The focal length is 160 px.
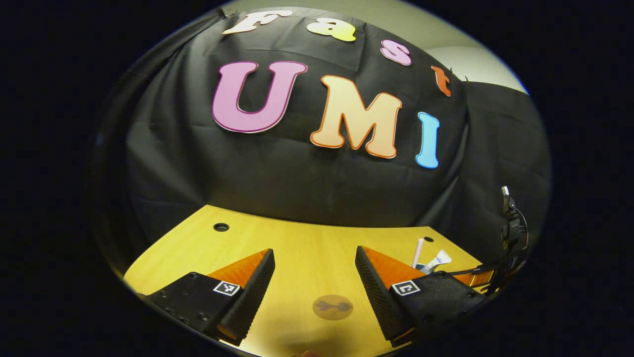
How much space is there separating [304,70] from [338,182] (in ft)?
1.597

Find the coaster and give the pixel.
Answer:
[332,307]

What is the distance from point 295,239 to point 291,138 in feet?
1.271

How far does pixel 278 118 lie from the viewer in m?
0.466

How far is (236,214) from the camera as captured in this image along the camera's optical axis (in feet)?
1.796

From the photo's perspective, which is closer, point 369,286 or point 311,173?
point 369,286

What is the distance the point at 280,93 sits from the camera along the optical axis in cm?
43.5

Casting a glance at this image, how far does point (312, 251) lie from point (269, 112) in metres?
0.525

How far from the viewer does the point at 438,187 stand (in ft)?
2.348

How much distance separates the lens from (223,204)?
53.0cm

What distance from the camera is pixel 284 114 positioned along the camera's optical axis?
1.540 feet

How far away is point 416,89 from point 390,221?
760 millimetres

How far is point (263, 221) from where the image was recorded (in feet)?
1.836

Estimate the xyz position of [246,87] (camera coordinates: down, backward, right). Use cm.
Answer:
(-36.2, -40.4, -24.1)

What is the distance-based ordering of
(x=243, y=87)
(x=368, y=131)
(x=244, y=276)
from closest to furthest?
(x=244, y=276), (x=243, y=87), (x=368, y=131)

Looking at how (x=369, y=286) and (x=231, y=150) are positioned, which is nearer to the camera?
(x=369, y=286)

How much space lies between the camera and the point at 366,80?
48.0 cm

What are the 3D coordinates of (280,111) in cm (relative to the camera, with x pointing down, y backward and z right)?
(-26.1, -45.8, -12.3)
